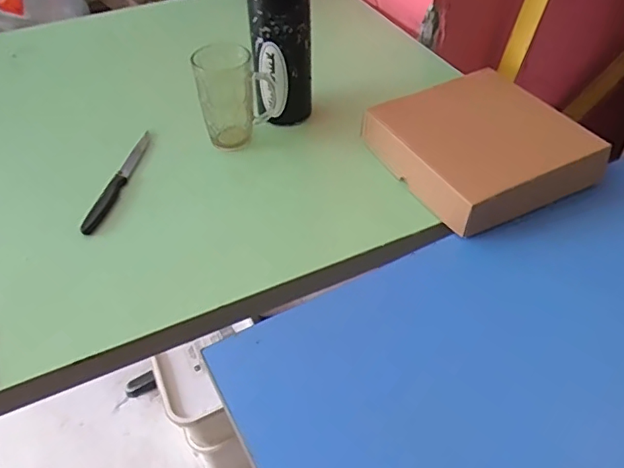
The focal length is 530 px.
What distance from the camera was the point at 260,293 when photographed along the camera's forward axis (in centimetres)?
57.0

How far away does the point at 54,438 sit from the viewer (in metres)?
1.096

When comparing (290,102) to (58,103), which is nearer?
(290,102)

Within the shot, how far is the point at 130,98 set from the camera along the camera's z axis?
43.49 inches

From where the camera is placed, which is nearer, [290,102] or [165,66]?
[290,102]

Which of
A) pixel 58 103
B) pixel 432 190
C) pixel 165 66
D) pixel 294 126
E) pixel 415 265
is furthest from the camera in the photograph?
pixel 165 66

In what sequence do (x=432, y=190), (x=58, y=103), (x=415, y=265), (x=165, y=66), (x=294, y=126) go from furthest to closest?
(x=165, y=66) > (x=58, y=103) > (x=294, y=126) > (x=432, y=190) > (x=415, y=265)

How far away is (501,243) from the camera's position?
62.1 centimetres

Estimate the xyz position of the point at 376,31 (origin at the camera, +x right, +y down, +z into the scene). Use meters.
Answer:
(0.118, -0.369, 0.960)

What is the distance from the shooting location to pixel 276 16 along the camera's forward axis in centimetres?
65.2

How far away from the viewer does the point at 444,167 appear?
0.700 metres

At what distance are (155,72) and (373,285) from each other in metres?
0.795

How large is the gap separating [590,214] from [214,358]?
18.66 inches

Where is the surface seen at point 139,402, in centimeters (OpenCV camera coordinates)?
(-40.5, 39.6, 123.7)

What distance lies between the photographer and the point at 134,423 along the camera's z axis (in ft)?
3.953

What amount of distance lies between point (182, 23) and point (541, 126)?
80.0 centimetres

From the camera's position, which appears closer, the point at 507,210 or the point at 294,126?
the point at 507,210

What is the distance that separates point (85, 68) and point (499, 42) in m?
0.794

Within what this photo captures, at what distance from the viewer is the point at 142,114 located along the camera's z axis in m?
1.114

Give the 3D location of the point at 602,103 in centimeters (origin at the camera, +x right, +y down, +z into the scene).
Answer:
(69.4, -31.3, 125.8)

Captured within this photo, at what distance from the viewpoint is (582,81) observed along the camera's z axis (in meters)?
1.309

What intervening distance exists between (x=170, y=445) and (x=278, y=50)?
2.980 feet

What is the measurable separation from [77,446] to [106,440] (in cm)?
5.8
